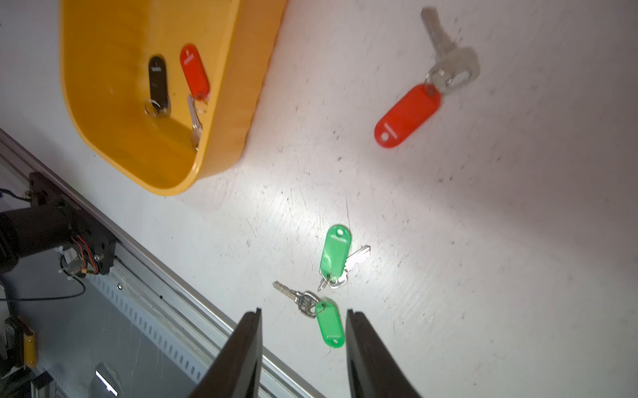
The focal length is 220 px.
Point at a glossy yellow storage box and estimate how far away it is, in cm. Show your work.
Position in the image: (114, 33)
Endpoints: (64, 97), (258, 97)
Apparent span = 258 - 64 = 194 px
Actual span: about 17.3 cm
Distance from the camera = focal length * actual span / apparent span = 220 * 17.3 / 194 = 19.6 cm
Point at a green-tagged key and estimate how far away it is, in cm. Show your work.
Position in the image: (329, 319)
Endpoints: (323, 301), (336, 348)
Apparent span = sqrt((336 - 323)^2 + (348 - 301)^2) = 49 px
Actual span: about 4.9 cm
Distance from the camera = focal length * actual span / apparent span = 220 * 4.9 / 49 = 22.0 cm
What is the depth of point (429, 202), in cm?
17.0
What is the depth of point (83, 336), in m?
0.425
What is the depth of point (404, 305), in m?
0.192
